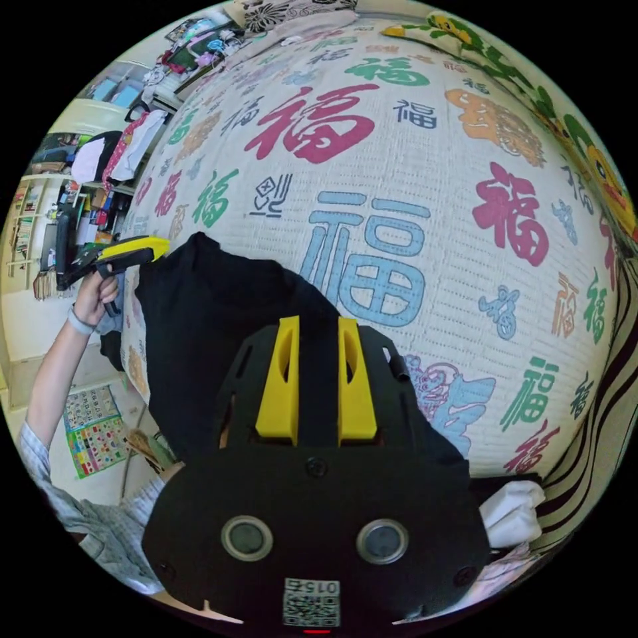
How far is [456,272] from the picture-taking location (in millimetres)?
162

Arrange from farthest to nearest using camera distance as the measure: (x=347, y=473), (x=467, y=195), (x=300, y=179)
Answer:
1. (x=300, y=179)
2. (x=467, y=195)
3. (x=347, y=473)

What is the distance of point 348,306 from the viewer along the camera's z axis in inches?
7.86

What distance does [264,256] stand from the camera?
0.229 metres

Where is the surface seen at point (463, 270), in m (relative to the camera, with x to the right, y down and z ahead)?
(0.152, -0.056, 0.159)

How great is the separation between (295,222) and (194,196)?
27.1 cm

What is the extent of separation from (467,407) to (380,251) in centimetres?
20.9

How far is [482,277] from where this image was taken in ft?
0.499

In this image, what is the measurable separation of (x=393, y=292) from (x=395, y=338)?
1.90 inches

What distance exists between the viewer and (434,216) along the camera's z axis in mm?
161

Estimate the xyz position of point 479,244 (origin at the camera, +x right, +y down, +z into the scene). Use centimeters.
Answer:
(17.4, -8.6, 14.8)

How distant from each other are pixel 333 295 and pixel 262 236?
5.02 inches

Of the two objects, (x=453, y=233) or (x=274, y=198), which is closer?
(x=453, y=233)

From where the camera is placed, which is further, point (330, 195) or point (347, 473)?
point (330, 195)

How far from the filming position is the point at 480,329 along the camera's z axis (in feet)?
0.519

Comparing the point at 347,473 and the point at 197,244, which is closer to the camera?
the point at 347,473

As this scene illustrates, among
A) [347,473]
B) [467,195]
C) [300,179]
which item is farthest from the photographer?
[300,179]

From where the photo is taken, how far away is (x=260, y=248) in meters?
0.229

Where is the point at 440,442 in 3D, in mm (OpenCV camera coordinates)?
(152, 149, 178)

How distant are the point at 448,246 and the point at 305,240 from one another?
0.162 m

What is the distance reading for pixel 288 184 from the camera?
0.682 feet

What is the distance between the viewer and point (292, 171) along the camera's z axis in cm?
20.4

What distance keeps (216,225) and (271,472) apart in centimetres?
32.8
